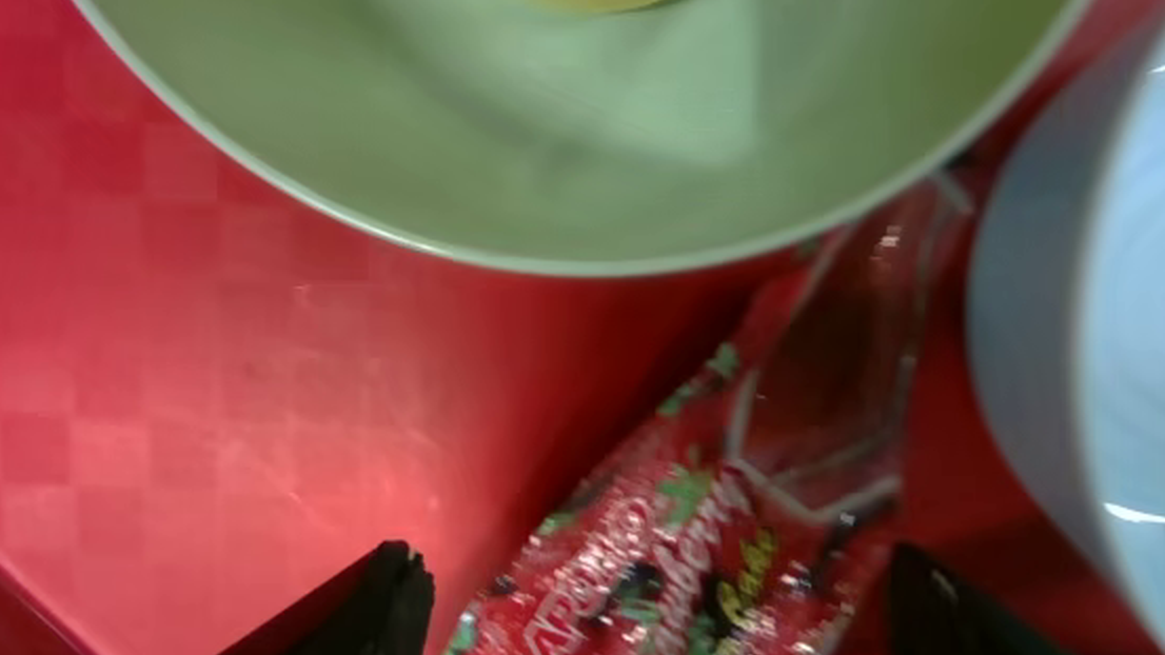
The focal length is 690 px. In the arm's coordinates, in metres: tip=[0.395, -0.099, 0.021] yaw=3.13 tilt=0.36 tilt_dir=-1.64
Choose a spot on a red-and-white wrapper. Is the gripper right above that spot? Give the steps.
Red-and-white wrapper: at (677, 565)
Spot straight below the gripper: (649, 512)
Error right in the picture ≈ 0.005 m
Error up in the picture ≈ -0.010 m
Picture right, in the arm's axes = (cos(yaw), sin(yaw)) = (cos(3.13), sin(3.13)) = (-1.000, 0.012)
Picture up, in the arm's axes = (-sin(yaw), cos(yaw)) = (-0.012, -1.000)
Move = error right · picture right + error up · picture up = 0.005 · (-1.000, 0.012) + (-0.010) · (-0.012, -1.000) = (-0.005, 0.010) m
New position = tip + move = (0.395, -0.099) + (-0.005, 0.010) = (0.390, -0.089) m
Length of the move = √((-0.005)² + 0.010²) = 0.011 m
Lined up (within 0.02 m)? 0.011 < 0.02, so yes
